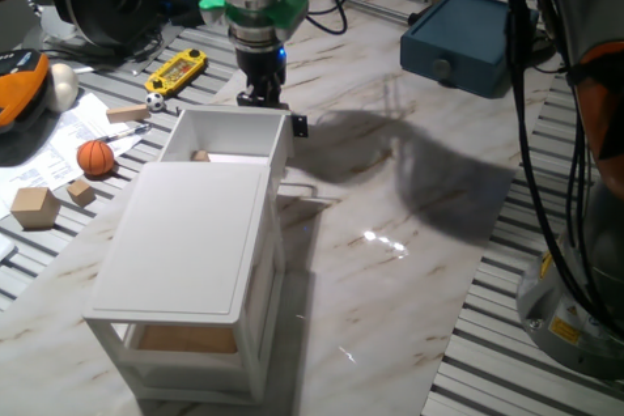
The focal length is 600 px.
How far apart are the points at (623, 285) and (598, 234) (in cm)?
6.1
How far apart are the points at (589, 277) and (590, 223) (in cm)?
6.3
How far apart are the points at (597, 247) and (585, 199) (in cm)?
6.3
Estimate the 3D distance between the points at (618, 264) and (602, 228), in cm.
4.4
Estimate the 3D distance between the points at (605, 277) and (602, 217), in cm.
6.7
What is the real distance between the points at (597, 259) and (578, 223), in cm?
4.9
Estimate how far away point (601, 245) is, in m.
0.67
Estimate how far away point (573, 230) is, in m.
0.70
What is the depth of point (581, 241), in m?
0.69
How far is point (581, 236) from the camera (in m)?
0.69
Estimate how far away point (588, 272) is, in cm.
68.2
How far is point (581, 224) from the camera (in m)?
0.69
